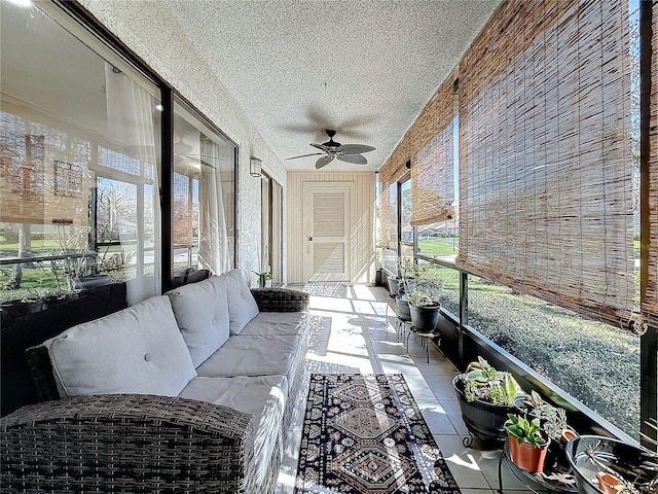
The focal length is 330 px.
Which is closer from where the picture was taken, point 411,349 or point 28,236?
point 28,236

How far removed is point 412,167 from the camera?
4.25 meters

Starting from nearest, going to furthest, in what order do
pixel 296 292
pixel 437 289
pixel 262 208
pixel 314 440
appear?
pixel 314 440, pixel 296 292, pixel 437 289, pixel 262 208

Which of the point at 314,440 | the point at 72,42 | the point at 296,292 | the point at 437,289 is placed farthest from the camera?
the point at 437,289

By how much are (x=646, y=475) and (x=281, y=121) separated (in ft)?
13.5

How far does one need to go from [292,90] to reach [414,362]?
281 cm

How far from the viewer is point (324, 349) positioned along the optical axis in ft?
11.0

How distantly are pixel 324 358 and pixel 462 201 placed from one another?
6.07 feet

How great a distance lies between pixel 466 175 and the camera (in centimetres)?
253

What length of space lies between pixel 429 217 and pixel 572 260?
2226 millimetres

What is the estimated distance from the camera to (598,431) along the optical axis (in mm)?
1394

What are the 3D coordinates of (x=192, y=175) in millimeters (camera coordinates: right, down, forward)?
(-1071, -562, 2605)

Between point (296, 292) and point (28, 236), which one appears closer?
point (28, 236)

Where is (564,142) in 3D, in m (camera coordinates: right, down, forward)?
(1.03, -0.45, 1.44)

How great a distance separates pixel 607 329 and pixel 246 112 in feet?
12.1

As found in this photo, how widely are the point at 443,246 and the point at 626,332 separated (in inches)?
84.3

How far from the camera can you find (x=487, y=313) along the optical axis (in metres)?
2.44

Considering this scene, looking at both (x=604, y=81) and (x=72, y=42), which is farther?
(x=72, y=42)

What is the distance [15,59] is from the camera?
1.25 meters

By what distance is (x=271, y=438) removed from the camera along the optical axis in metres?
1.40

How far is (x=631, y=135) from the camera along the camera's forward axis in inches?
45.0

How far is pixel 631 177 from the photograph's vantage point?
1139 millimetres

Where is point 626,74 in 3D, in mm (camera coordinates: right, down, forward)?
(1030, -596, 1146)
